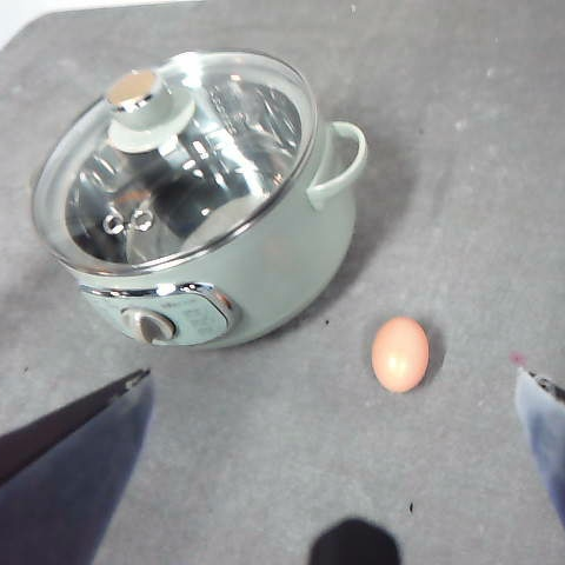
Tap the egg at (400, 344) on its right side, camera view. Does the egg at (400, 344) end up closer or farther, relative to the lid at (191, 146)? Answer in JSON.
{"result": "closer"}

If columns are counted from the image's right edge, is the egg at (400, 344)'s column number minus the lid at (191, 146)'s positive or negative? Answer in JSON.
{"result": "negative"}

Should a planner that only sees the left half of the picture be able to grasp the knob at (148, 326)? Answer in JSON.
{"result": "yes"}

